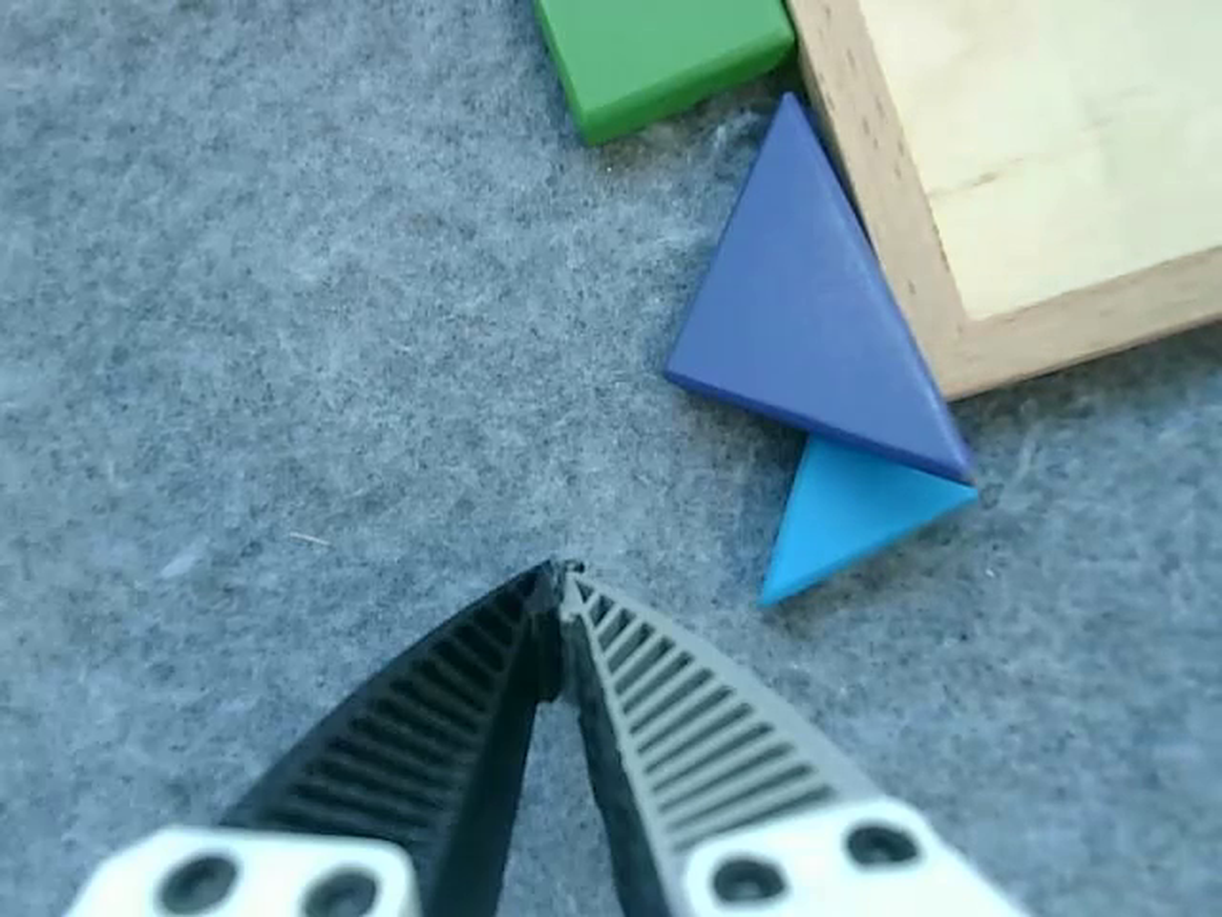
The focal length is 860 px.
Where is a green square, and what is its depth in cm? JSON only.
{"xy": [659, 54], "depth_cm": 13.2}
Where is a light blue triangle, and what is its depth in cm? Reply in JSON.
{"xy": [850, 512], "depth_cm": 12.2}
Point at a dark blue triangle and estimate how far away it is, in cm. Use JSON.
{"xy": [812, 325], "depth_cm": 12.0}
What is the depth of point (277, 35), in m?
0.154
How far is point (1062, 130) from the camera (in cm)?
12.9
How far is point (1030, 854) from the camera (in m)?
0.122
